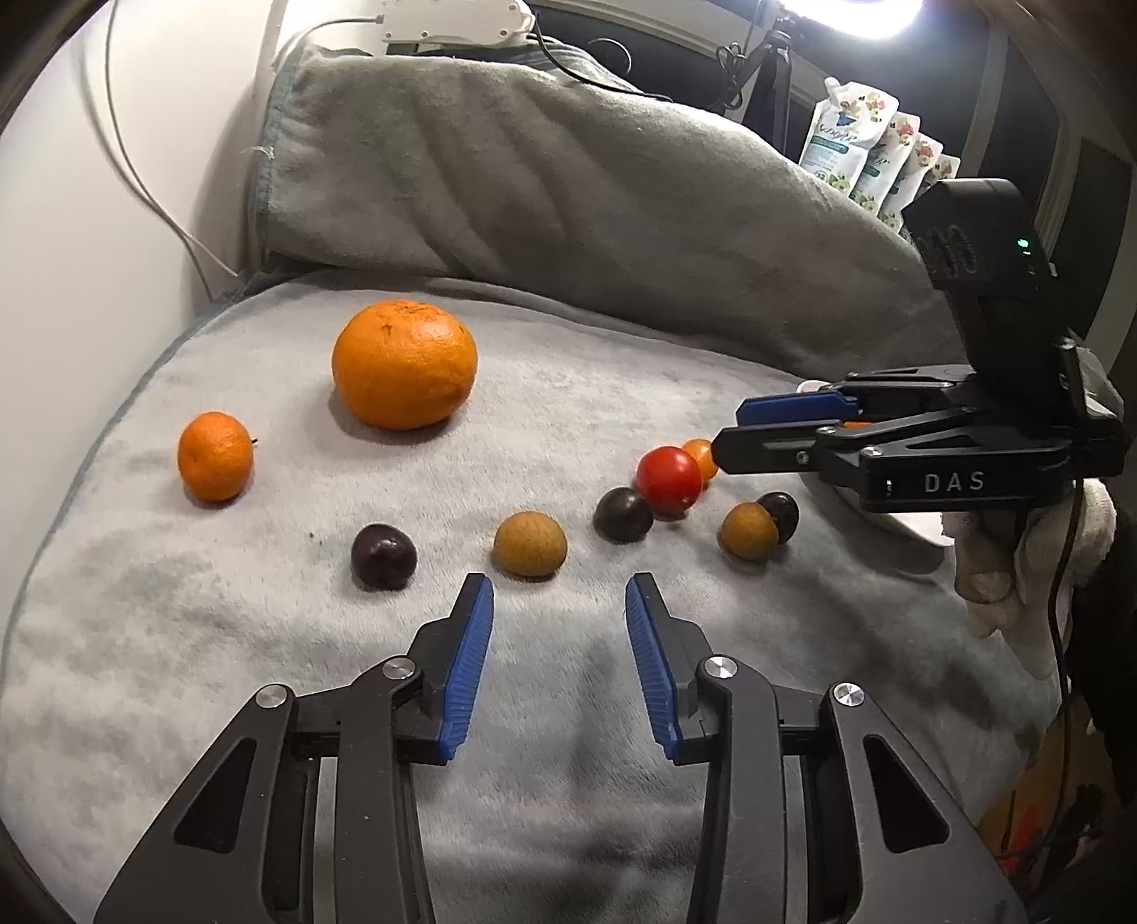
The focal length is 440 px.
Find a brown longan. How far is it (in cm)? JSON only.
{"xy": [531, 544], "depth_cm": 15.6}
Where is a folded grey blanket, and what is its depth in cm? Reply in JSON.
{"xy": [569, 185], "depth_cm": 26.2}
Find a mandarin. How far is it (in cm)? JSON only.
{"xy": [215, 457], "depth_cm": 13.4}
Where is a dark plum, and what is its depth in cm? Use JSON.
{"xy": [384, 556], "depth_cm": 13.7}
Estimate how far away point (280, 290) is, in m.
0.26
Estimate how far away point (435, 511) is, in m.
0.17
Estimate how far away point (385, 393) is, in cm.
17.6
